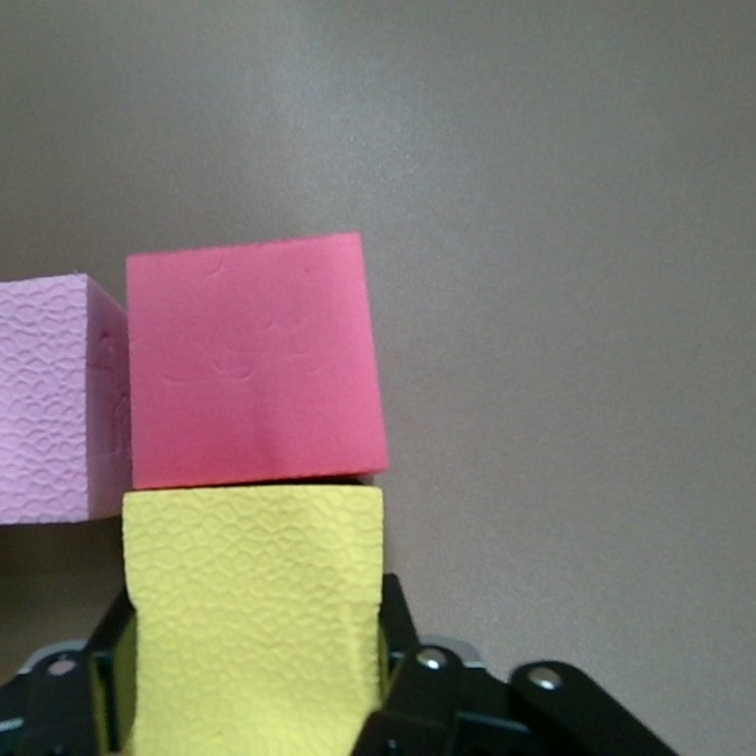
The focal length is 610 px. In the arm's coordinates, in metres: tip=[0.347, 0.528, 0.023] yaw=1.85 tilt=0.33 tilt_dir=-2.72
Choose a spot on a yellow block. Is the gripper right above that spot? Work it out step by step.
Yellow block: pixel (254, 581)
Spot straight below the gripper: (264, 602)
Offset right in the image ≈ 0.000 m
Offset up in the image ≈ 0.008 m
Image right, in the arm's axes = (cos(yaw), sin(yaw)) = (cos(1.85), sin(1.85)) = (-0.276, 0.961)
Image up, in the arm's axes = (-sin(yaw), cos(yaw)) = (-0.961, -0.276)
Move = offset right * image right + offset up * image up = 0.000 * (-0.276, 0.961) + 0.008 * (-0.961, -0.276) = (-0.008, -0.002) m
Target = tip + move = (0.347, 0.528) + (-0.008, -0.002) = (0.339, 0.526) m
Distance to move = sqrt((-0.008)^2 + (-0.002)^2) = 0.008 m
Lined up (within 0.02 m)? 0.008 < 0.02, so yes
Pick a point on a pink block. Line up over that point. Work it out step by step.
Pink block: pixel (254, 370)
Spot straight below the gripper: (264, 602)
Offset right in the image ≈ 0.001 m
Offset up in the image ≈ 0.057 m
Image right, in the arm's axes = (cos(yaw), sin(yaw)) = (cos(1.85), sin(1.85)) = (-0.276, 0.961)
Image up, in the arm's axes = (-sin(yaw), cos(yaw)) = (-0.961, -0.276)
Move = offset right * image right + offset up * image up = 0.001 * (-0.276, 0.961) + 0.057 * (-0.961, -0.276) = (-0.055, -0.015) m
Target = tip + move = (0.347, 0.528) + (-0.055, -0.015) = (0.292, 0.513) m
Distance to move = sqrt((-0.055)^2 + (-0.015)^2) = 0.057 m
Lined up to begin with (within 0.02 m)? 0.057 >= 0.02, so no
